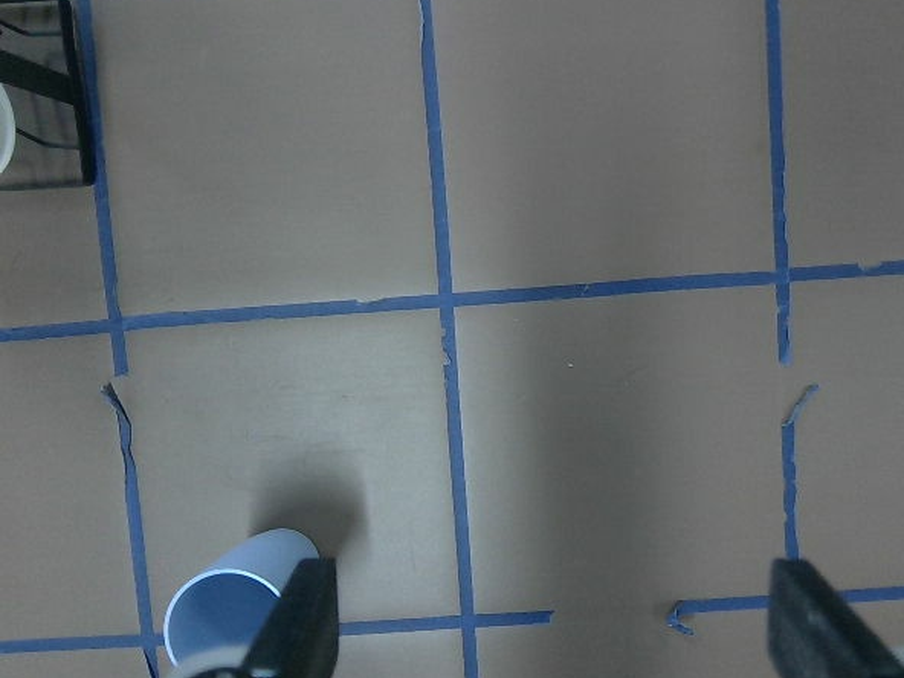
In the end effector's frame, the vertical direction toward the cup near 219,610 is down.
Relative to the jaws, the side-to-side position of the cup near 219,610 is 0.195 m left.
